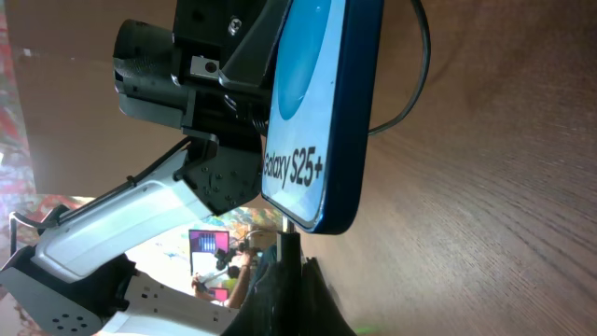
which one closer to camera, the surface at <27, 97> or the surface at <401, 115>?
=> Pretty sure it's the surface at <401, 115>.
Please verify whether the lens is less than 10 cm from the surface at <489, 47>. Return a boolean.
=> false
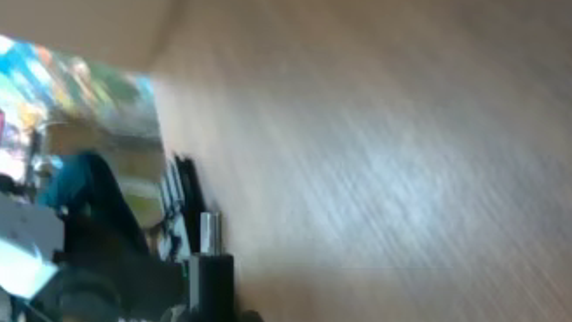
which one closer to camera, the surface at <555, 268> or the surface at <164, 267>?
=> Pretty sure it's the surface at <555, 268>.
Please verify whether the lens is less than 20 cm from the surface at <401, 26>. Return a boolean.
=> false
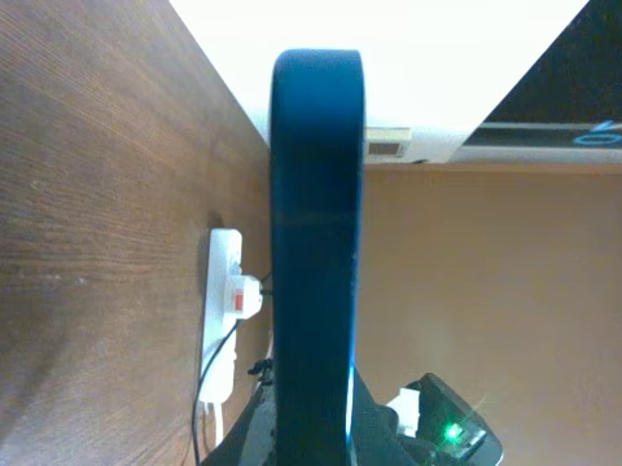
which one closer to camera, the surface at <106, 407> or the surface at <390, 189>?
=> Pretty sure it's the surface at <106, 407>.
Please verify whether the lens is less than 3 cm from the surface at <325, 445>. Return a boolean.
=> false
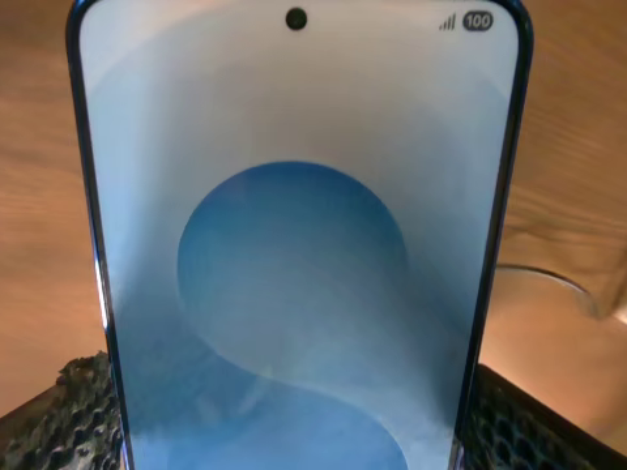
Please verify whether the lens is less than 10 cm from the surface at <324, 229>. Return a boolean.
=> true
